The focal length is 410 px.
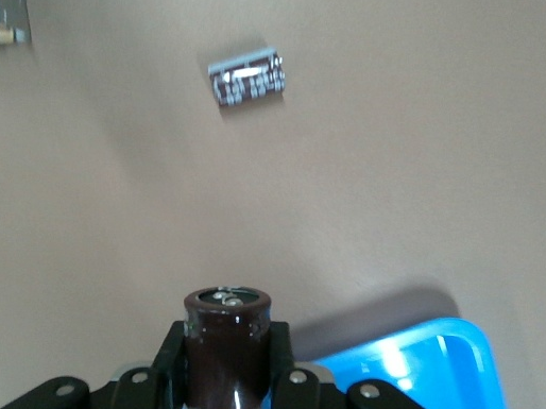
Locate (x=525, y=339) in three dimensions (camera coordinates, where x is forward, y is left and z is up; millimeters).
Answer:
(356, -214, -115)

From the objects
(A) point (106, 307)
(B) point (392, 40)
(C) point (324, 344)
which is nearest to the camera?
(B) point (392, 40)

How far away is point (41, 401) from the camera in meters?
0.103

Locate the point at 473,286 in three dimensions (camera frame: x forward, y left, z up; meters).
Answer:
(0.341, -0.163, -0.067)

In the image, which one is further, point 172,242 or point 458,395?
point 458,395

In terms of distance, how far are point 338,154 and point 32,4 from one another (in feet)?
0.781

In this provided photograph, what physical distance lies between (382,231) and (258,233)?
9.7 centimetres

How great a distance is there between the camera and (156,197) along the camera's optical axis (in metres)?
0.305

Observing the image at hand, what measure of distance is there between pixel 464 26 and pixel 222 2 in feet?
0.568

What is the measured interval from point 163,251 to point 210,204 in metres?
0.052

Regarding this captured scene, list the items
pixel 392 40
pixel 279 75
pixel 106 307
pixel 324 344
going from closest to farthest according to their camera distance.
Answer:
pixel 279 75
pixel 392 40
pixel 106 307
pixel 324 344

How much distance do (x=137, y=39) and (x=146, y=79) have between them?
0.027m

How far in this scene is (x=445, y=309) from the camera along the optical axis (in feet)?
1.128

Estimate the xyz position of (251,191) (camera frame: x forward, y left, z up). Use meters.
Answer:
(0.310, 0.017, 0.010)

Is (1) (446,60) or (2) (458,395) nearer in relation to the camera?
(1) (446,60)

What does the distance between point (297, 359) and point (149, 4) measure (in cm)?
29.4

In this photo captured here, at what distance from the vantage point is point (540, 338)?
0.357 m

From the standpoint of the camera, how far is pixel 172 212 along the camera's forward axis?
1.013ft

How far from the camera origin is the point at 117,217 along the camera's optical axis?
0.306m

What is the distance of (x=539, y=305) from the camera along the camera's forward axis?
0.350 meters

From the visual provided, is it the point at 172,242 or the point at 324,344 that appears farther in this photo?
the point at 324,344

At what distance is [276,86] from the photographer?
0.271m

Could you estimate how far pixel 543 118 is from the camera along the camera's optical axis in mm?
317
